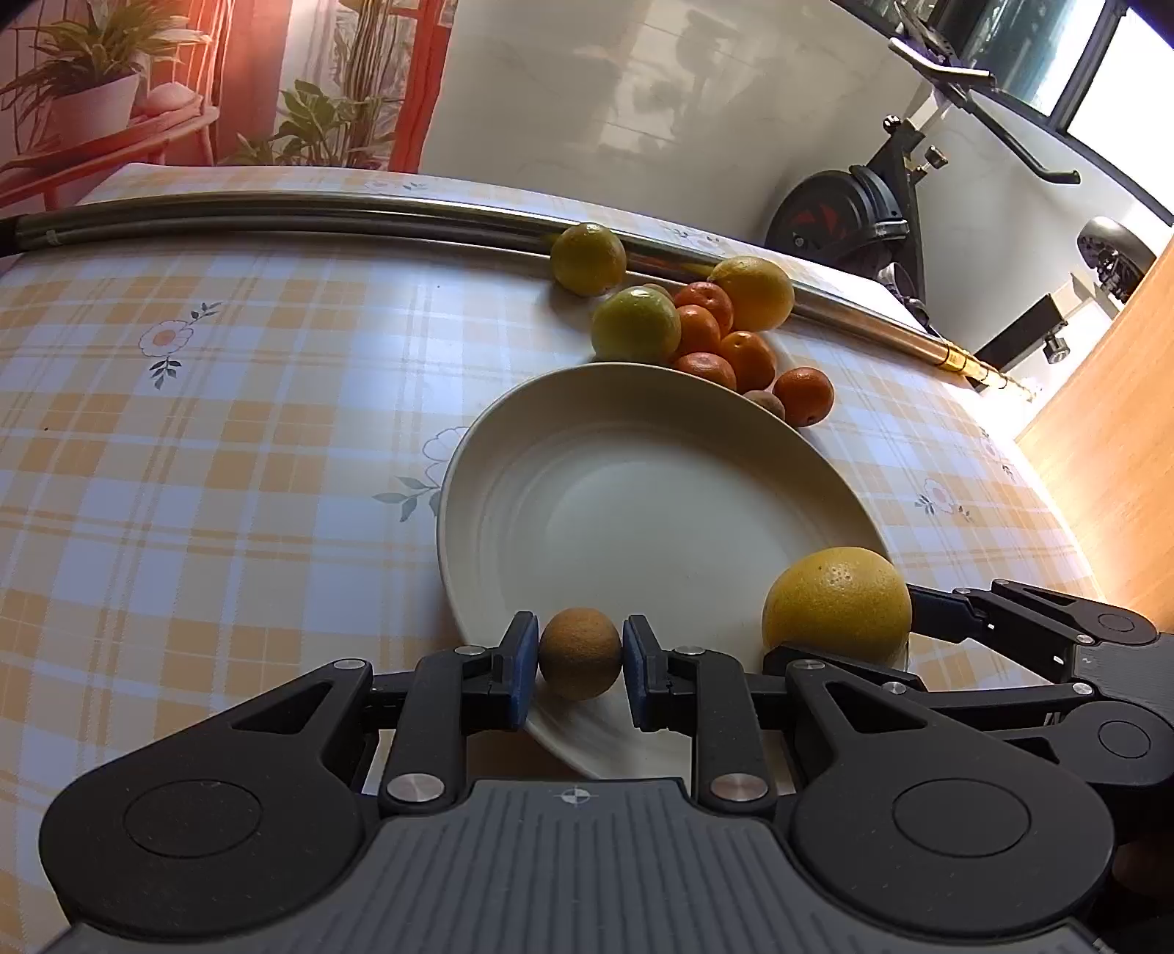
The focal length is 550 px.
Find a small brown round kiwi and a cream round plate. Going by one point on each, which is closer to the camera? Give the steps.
Small brown round kiwi: at (580, 652), depth ~ 13.7 cm
Cream round plate: at (623, 470), depth ~ 24.1 cm
Compare the depths: 13.7 < 24.1
Answer: small brown round kiwi
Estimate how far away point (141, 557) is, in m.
0.150
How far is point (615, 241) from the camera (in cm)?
31.4
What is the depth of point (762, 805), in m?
0.057
